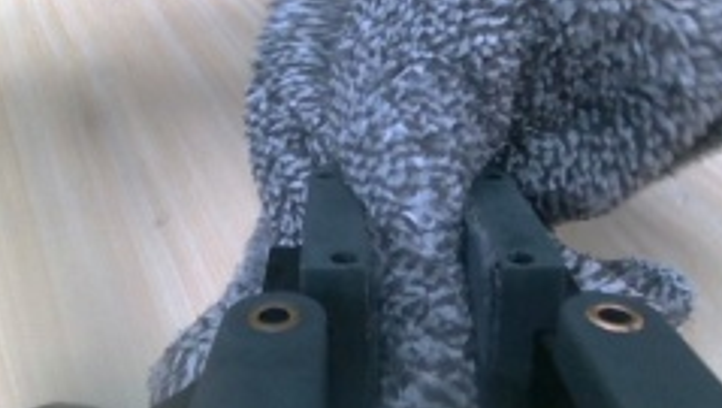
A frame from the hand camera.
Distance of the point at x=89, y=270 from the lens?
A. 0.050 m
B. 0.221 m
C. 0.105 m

B

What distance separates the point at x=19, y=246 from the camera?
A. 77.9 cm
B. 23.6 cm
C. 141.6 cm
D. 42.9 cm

B

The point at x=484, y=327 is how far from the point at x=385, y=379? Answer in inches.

0.6 in

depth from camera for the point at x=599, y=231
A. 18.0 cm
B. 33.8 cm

A

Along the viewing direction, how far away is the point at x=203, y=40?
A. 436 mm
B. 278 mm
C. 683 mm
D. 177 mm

B

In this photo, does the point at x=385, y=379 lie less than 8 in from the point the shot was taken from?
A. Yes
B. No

A

